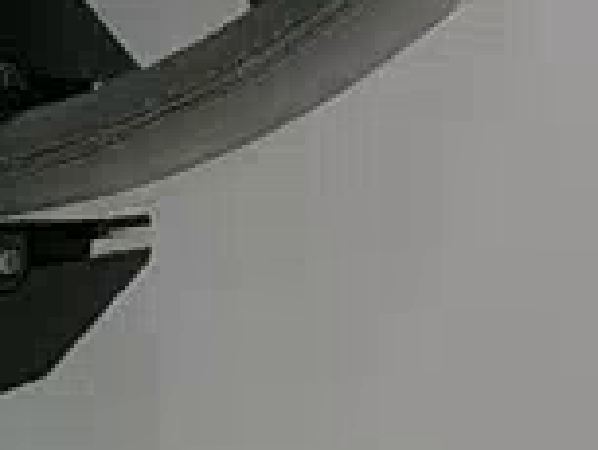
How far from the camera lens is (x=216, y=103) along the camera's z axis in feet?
0.372

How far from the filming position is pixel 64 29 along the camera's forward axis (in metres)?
0.136

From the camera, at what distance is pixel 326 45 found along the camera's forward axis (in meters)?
0.109

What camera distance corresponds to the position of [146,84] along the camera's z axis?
11.7 centimetres

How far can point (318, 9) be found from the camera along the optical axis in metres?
0.107

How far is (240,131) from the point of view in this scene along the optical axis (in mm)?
117
